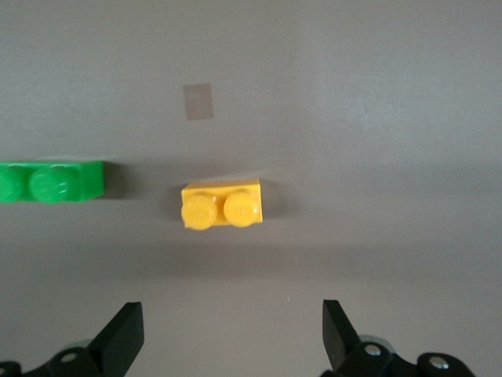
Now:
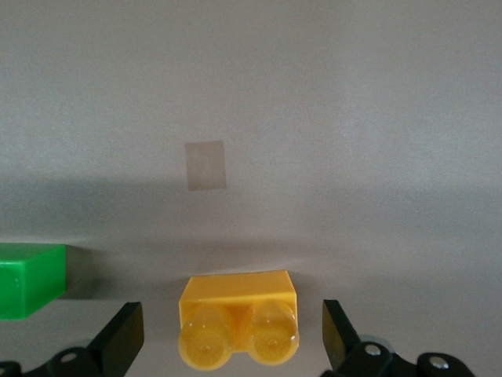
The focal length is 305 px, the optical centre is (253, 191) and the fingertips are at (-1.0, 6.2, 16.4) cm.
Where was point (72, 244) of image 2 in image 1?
[107, 160]
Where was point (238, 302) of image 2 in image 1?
[220, 193]
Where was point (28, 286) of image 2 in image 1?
[84, 181]
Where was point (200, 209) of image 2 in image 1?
[195, 133]
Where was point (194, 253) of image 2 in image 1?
[192, 165]
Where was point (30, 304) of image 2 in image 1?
[85, 193]
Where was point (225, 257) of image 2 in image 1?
[214, 168]
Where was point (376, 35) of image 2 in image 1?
out of view
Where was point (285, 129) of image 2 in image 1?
[256, 74]
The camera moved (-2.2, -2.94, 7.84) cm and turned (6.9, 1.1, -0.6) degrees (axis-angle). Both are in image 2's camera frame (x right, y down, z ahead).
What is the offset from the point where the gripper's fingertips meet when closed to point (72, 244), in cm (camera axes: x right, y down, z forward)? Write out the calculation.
Match in image 1: (107, 160)
Lens distortion: small
With the camera's turn undone = (107, 160) rotated by (-6.9, -1.1, 0.6) degrees = (101, 195)
Shift in y = 195 - 244 = -49 px
Pixels from centre = 195 - 191 = 4 px
Depth = (focal length * move down - pixels from centre * move ahead) / shift = (305 * (-2.94) - 4 * 7.84) / (-49) = (-896.7 - 31.36) / (-49) = -928.06 / (-49) = 18.9 cm
Right of the camera = (x - centre x) * depth / focal length = (72 - 253) * 18.9 / 305 = -11.2 cm
Down from the camera = (y - centre y) * depth / focal length = (244 - 191) * 18.9 / 305 = 3.3 cm
Offset = (right, down, depth) - fingertips = (-11.2, 3.3, 18.9) - (-1.0, 6.2, 16.4) = (-10.2, -2.9, 2.5) cm
Would the fingertips close on that exact spot? no
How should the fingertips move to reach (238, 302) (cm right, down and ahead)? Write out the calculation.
Match in image 1: (220, 193)
Lens distortion: small
With the camera's turn undone = (220, 193) rotated by (-6.9, -1.1, 0.6) degrees = (214, 230)
Shift in y = 230 - 302 = -72 px
Pixels from centre = 230 - 191 = 39 px
Depth = (focal length * move down - pixels from centre * move ahead) / shift = (305 * (-2.94) - 39 * 7.84) / (-72) = (-896.7 - 305.76) / (-72) = -1202.46 / (-72) = 16.7 cm
Right of the camera = (x - centre x) * depth / focal length = (238 - 253) * 16.7 / 305 = -0.8 cm
Down from the camera = (y - centre y) * depth / focal length = (302 - 191) * 16.7 / 305 = 6.1 cm
Offset = (right, down, depth) - fingertips = (-0.8, 6.1, 16.7) - (-1.0, 6.2, 16.4) = (0.2, -0.1, 0.3) cm
Would the fingertips close on that exact spot? yes
